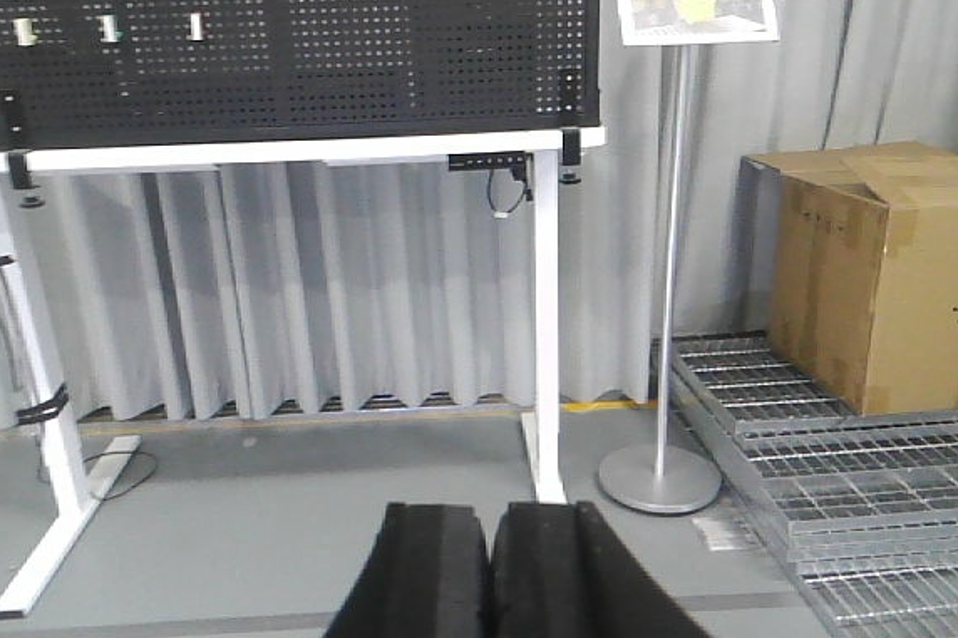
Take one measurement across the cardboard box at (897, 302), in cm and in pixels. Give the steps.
True size ≈ 53.1 cm
Opposite edges: (897, 158), (897, 411)
Size in pixels = 411 − 158 = 253 px
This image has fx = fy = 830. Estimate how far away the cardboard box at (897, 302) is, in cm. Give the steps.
Distance = focal length × true size ÷ size in pixels = 830 × 53.1 ÷ 253 = 174.2 cm
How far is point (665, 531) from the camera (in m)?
1.75
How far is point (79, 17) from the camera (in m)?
1.25
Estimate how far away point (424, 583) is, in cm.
9.9
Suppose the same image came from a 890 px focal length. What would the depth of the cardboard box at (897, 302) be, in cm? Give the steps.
Distance = focal length × true size ÷ size in pixels = 890 × 53.1 ÷ 253 = 186.8 cm
